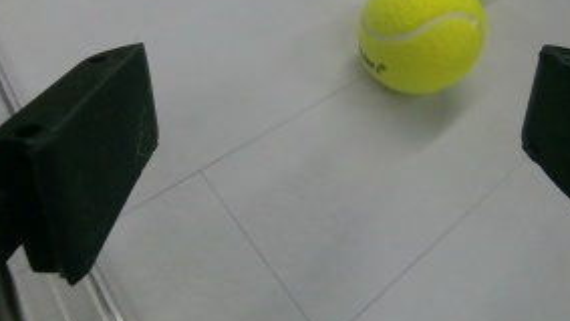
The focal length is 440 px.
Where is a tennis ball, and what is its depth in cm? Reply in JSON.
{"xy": [419, 29], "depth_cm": 20.6}
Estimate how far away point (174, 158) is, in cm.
20.4
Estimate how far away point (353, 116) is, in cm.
23.4
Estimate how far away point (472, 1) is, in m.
0.215
